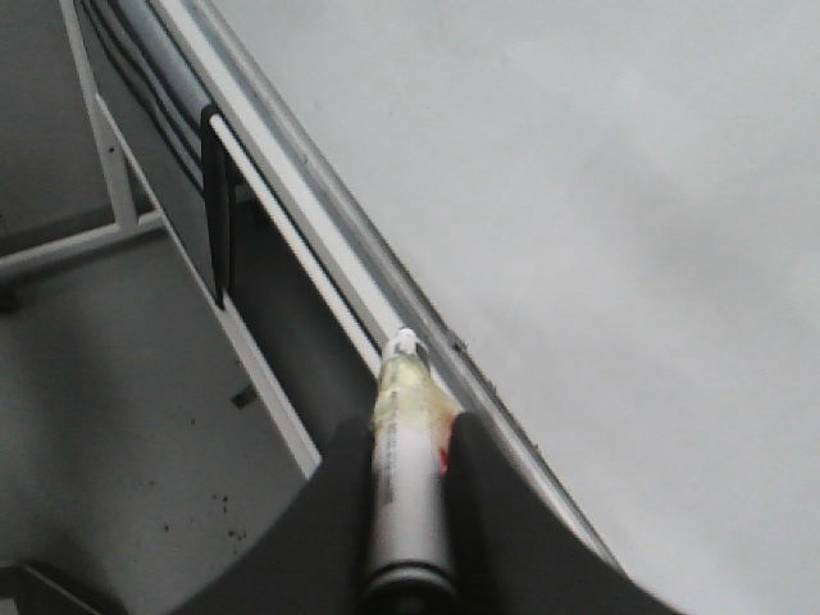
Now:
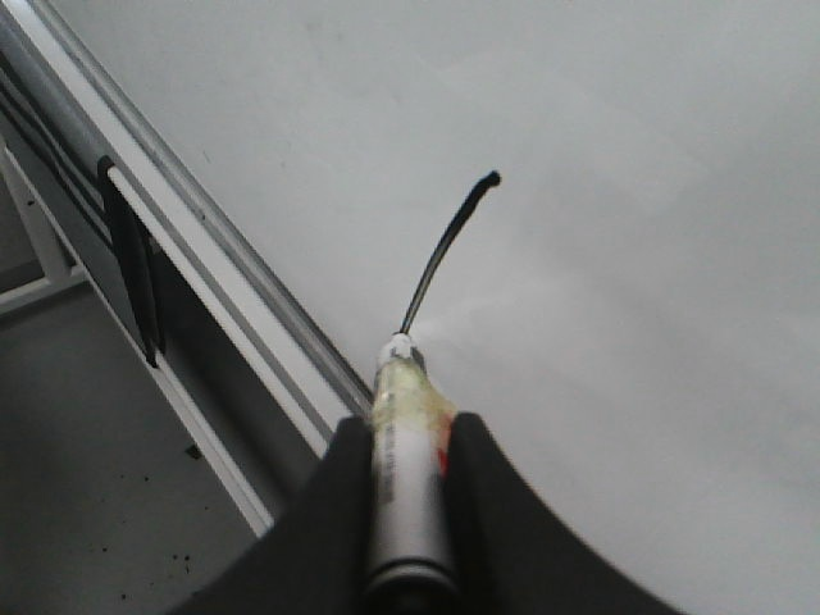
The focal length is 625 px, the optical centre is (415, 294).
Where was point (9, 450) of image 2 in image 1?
[71, 380]
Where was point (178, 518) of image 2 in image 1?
[220, 460]
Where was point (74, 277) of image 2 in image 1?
[146, 224]
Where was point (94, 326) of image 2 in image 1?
[156, 275]
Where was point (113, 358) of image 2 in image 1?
[171, 306]
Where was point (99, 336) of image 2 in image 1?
[160, 285]
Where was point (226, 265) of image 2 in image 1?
[317, 208]
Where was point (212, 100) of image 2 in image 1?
[331, 54]
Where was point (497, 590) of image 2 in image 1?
on the gripper
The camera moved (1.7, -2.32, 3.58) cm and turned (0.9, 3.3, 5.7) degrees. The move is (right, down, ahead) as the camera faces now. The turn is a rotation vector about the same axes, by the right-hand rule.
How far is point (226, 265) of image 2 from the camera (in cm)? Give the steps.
Match in image 1: (317, 208)
Lens distortion: small
Corrected for the turn = (317, 208) rotated by (-0.9, -3.3, -5.7) degrees = (272, 229)
Disparity in x = 272 - 226 = 46 px
Pixels from centre = 272 - 415 = -143 px
Depth = (focal length * move right - pixels from centre * move ahead) / disparity = (625 * 1.7 - (-143) * 3.58) / 46 = (1062.5 - (-511.94)) / 46 = 1574.44 / 46 = 34.2 cm
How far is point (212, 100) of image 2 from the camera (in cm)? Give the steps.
Match in image 1: (331, 54)
Lens distortion: small
Corrected for the turn = (331, 54) rotated by (-0.9, -3.3, -5.7) degrees = (272, 74)
Disparity in x = 272 - 212 = 60 px
Pixels from centre = 272 - 415 = -143 px
Depth = (focal length * move right - pixels from centre * move ahead) / disparity = (625 * 1.7 - (-143) * 3.58) / 60 = (1062.5 - (-511.94)) / 60 = 1574.44 / 60 = 26.2 cm
